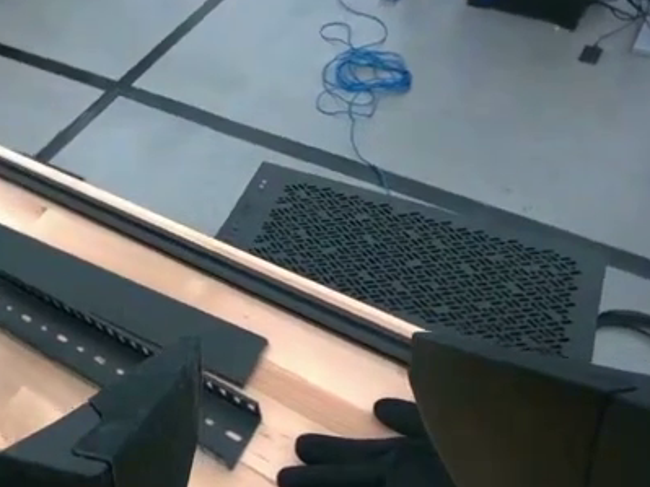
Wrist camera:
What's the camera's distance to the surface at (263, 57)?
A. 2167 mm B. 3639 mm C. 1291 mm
A. 2167 mm
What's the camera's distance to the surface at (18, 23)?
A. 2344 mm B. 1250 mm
A. 2344 mm
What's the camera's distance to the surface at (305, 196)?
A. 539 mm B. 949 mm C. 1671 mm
B. 949 mm
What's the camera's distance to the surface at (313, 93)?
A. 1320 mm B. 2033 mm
B. 2033 mm
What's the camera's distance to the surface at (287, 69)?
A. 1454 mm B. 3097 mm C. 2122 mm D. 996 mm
C. 2122 mm
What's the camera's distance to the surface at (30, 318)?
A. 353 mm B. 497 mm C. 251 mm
B. 497 mm
